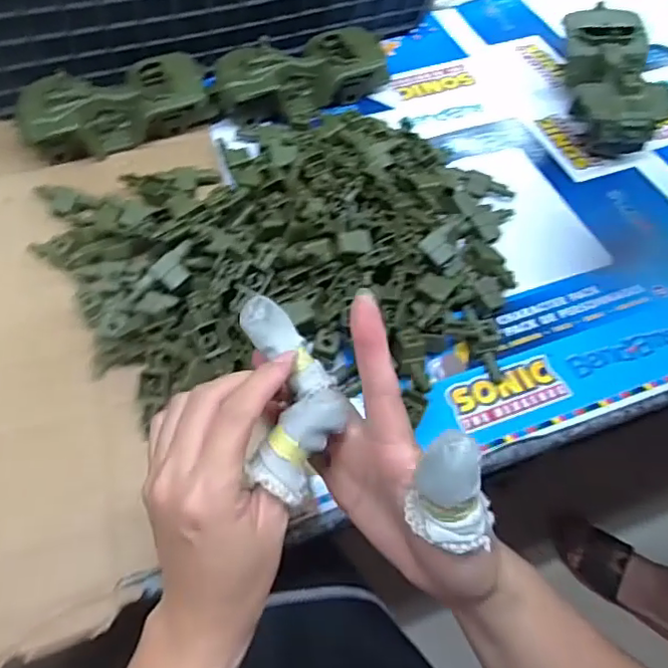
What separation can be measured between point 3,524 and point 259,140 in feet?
1.266

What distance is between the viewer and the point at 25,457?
0.406 m

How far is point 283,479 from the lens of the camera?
269 mm

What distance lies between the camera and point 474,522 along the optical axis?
0.251m

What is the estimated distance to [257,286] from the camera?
440 mm

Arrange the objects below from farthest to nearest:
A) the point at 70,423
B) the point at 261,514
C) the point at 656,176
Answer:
1. the point at 656,176
2. the point at 70,423
3. the point at 261,514

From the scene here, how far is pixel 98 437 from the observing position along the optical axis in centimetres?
41.6

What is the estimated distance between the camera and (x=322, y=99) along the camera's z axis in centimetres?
58.0

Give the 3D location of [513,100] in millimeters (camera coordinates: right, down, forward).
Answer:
(196, -257, 642)

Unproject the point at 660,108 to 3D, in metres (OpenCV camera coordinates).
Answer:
(0.288, -0.202, 0.535)

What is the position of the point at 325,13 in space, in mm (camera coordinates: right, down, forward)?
(-8, -339, 588)

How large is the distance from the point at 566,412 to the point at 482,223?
166 millimetres

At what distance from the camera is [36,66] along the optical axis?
0.503 metres

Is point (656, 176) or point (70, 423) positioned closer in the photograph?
point (70, 423)

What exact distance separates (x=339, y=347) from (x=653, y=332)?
257 millimetres

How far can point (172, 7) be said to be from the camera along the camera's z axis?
49.0 cm

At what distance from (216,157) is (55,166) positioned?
154 millimetres

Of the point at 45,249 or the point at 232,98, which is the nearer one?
the point at 45,249

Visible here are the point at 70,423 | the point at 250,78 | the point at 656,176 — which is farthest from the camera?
the point at 656,176

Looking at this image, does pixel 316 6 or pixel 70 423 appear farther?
pixel 316 6

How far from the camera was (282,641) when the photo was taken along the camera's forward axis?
463 mm

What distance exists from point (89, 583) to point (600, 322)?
1.381ft

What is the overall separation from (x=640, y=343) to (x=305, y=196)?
28.8cm
